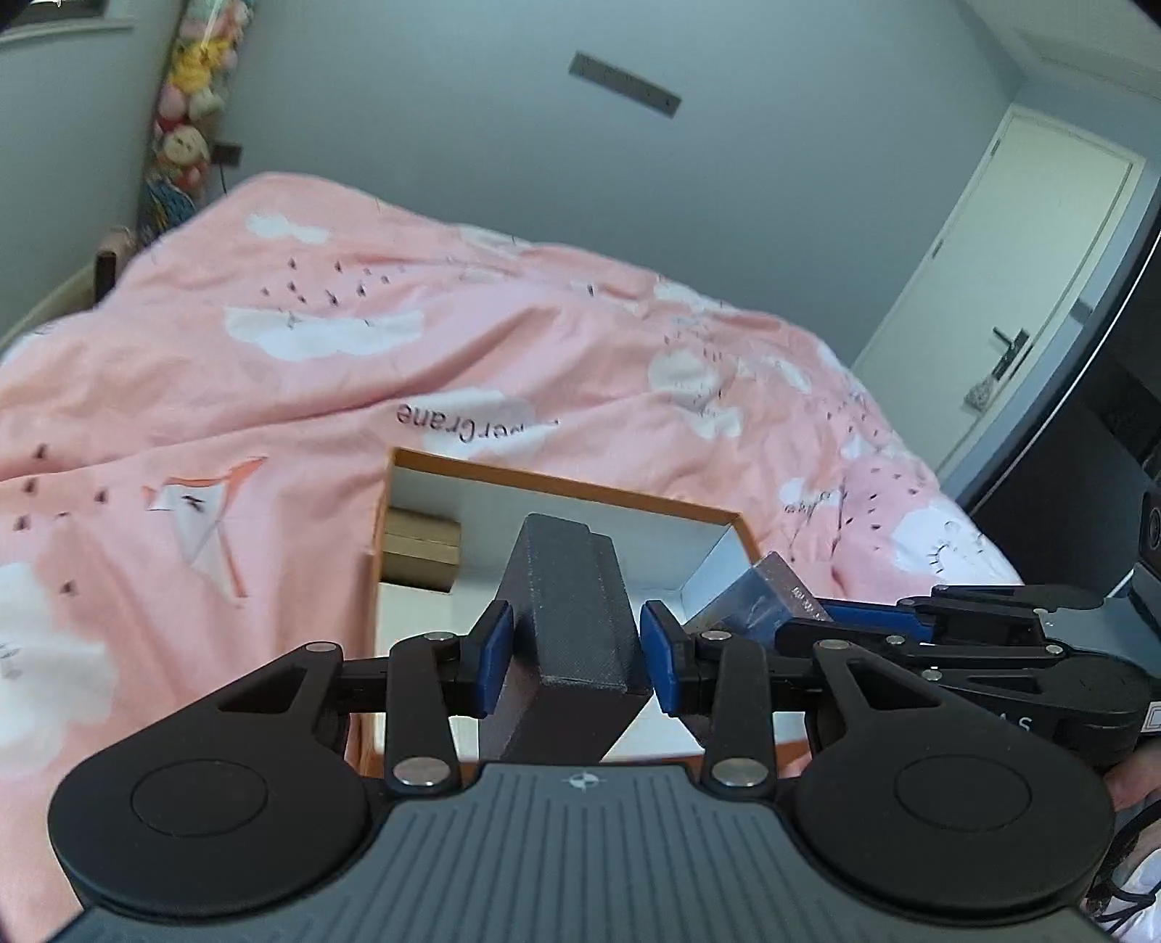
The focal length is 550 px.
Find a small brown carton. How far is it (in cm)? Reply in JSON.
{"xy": [421, 545], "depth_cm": 38.1}
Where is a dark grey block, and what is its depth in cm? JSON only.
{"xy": [570, 602], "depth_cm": 14.7}
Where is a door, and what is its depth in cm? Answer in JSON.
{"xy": [1016, 289], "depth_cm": 165.3}
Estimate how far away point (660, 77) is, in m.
1.552
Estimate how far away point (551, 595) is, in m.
0.147
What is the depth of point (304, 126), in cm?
143.7
